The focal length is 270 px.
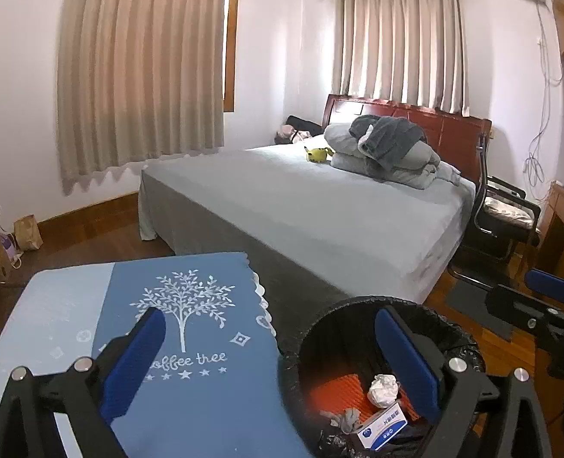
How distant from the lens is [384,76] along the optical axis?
220.6 centimetres

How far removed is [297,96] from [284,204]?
8.509 ft

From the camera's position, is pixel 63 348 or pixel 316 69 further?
pixel 316 69

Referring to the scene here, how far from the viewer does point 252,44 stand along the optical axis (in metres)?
2.392

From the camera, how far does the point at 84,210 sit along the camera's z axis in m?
1.774

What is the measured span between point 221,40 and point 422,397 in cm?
278.5

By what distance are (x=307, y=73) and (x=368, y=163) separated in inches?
81.64

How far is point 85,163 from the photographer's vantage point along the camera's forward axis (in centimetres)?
159.8

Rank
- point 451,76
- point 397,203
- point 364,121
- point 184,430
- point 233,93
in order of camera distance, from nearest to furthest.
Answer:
point 184,430 < point 397,203 < point 364,121 < point 451,76 < point 233,93

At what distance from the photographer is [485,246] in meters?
1.612

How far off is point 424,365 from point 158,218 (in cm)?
173.3

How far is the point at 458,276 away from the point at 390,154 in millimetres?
894

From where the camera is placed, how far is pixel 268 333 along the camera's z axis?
1.401 ft

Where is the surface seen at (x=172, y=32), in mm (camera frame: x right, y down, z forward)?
(-914, -1713, 1661)

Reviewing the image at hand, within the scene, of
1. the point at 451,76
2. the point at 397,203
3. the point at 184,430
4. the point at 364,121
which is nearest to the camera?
the point at 184,430

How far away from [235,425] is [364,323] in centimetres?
30.7

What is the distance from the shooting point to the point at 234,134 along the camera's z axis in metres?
2.688

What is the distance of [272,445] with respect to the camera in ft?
0.797

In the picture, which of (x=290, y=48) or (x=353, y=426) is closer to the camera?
(x=353, y=426)

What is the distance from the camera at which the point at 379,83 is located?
226.4 centimetres

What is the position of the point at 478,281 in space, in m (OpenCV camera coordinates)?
(1.271, 0.324, 1.340)

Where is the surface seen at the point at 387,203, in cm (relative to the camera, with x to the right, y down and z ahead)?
(49.3, -12.3, 116.5)

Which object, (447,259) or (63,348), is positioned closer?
(63,348)
